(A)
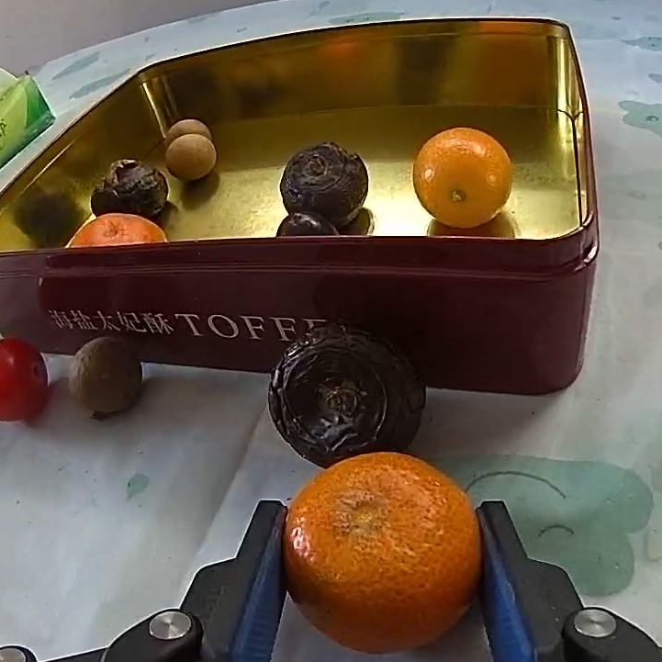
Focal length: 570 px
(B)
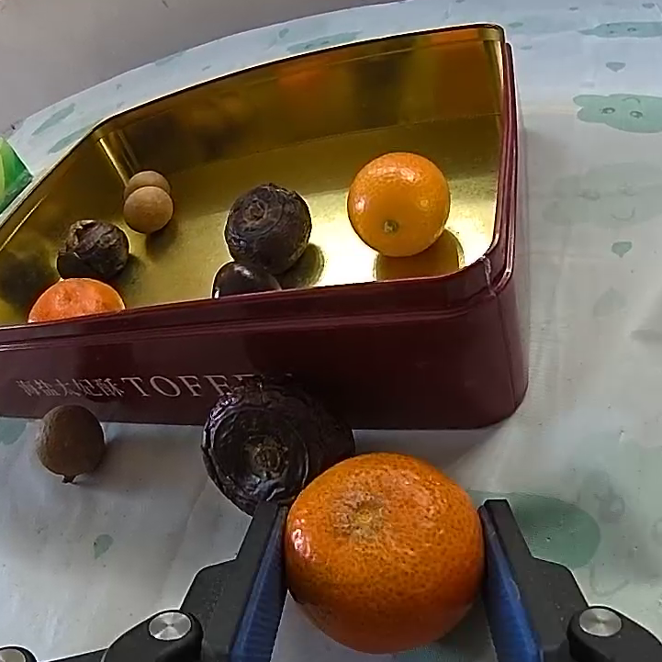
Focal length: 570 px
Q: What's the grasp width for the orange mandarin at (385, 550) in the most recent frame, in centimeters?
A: Approximately 3.7 cm.
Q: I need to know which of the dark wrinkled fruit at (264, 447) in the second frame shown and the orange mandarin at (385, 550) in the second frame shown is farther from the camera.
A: It's the dark wrinkled fruit.
